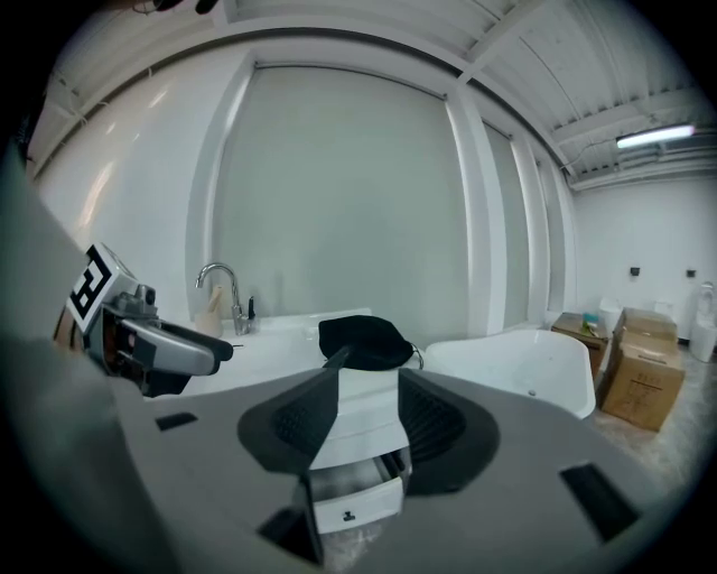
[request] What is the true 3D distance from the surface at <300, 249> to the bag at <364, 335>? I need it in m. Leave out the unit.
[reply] 0.542
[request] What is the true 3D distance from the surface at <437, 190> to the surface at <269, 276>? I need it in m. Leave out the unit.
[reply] 1.099
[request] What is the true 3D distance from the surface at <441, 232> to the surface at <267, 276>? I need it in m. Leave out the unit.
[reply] 1.008
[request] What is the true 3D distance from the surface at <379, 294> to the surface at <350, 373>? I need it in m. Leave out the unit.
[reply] 0.561
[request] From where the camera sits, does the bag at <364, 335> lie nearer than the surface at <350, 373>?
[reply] no
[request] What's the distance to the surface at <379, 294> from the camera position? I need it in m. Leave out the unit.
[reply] 0.876
